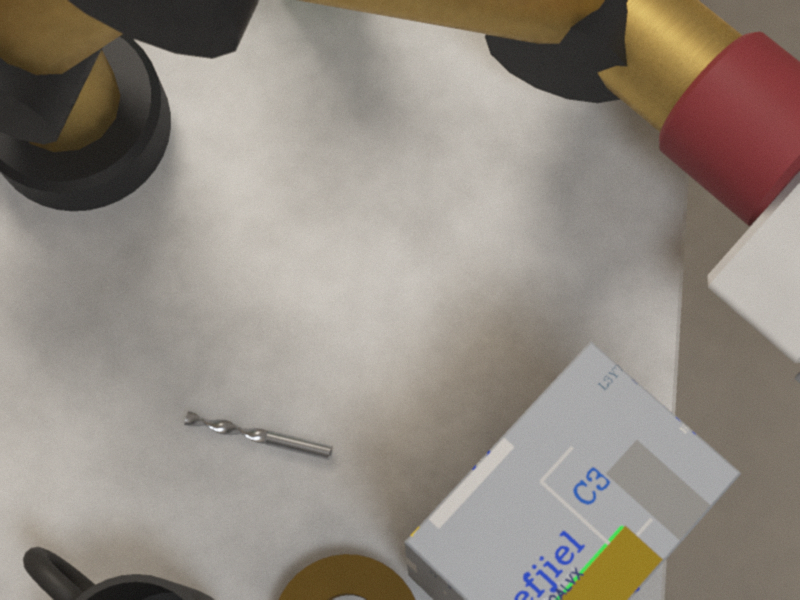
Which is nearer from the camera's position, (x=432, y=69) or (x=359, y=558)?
(x=359, y=558)

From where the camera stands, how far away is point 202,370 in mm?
631

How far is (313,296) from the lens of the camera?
64.0 centimetres

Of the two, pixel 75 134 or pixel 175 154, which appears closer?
pixel 75 134

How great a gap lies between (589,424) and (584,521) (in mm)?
32

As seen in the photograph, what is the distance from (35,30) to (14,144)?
16.0 cm

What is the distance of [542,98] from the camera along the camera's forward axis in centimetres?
66.5

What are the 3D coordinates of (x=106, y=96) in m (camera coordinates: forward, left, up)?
(0.608, 0.134, 0.093)

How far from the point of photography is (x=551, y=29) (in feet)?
1.781

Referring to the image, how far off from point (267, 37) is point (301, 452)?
0.700 feet

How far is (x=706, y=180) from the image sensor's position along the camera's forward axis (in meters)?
0.556

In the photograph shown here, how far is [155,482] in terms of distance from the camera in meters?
0.617

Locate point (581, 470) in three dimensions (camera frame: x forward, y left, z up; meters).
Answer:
(0.442, -0.060, -0.056)

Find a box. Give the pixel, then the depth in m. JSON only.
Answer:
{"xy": [572, 497], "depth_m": 0.439}

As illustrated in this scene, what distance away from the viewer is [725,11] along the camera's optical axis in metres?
1.524

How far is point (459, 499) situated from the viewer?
0.440 m

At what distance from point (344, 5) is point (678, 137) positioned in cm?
17.0

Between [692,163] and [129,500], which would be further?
[129,500]
